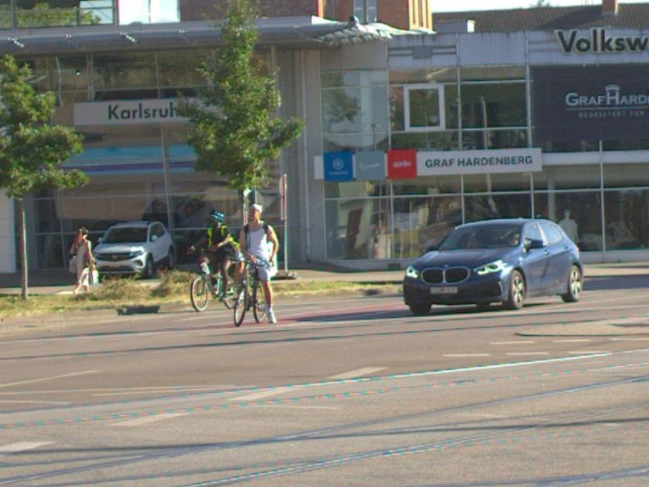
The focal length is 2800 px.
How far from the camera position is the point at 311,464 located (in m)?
17.5

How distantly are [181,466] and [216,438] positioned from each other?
7.46ft

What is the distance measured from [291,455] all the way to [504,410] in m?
4.00

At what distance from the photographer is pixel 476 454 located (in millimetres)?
17792

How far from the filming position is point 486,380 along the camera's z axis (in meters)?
26.0

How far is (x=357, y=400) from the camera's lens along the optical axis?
77.2 feet

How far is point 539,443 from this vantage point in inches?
736

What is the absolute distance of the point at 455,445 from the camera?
18.6 metres

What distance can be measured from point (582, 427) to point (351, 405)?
12.3 ft

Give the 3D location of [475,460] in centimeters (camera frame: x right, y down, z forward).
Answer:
(94, 134, 1740)

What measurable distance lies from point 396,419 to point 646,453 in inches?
170

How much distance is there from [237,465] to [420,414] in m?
4.23

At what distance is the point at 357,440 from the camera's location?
1918cm

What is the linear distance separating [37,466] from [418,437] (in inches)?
108

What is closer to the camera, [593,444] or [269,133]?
[593,444]

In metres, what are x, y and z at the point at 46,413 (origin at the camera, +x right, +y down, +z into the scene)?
(-2.31, 1.40, 23.41)

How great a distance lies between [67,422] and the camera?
22157 millimetres

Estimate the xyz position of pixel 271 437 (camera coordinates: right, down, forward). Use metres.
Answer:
(-0.37, 1.37, 19.87)

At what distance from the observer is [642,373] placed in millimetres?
25956
